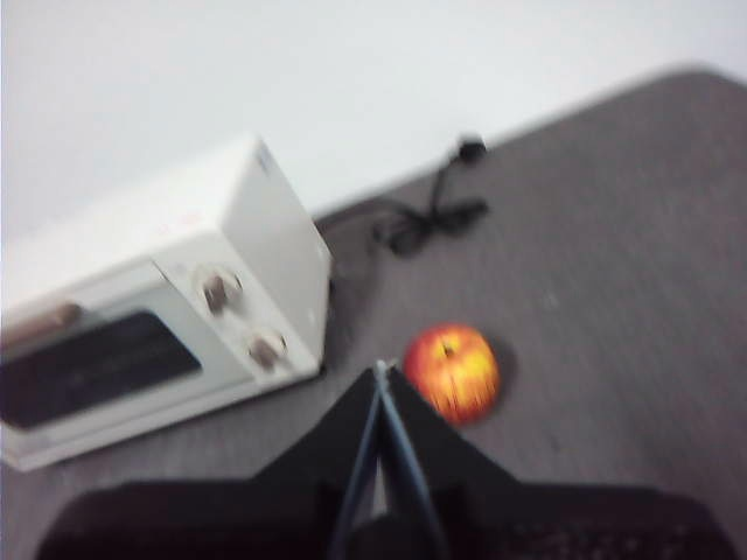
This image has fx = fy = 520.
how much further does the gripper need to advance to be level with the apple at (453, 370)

22.1 cm.

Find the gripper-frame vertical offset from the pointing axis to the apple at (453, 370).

13.1 cm down.

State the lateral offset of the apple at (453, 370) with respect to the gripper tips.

5.3 cm right.

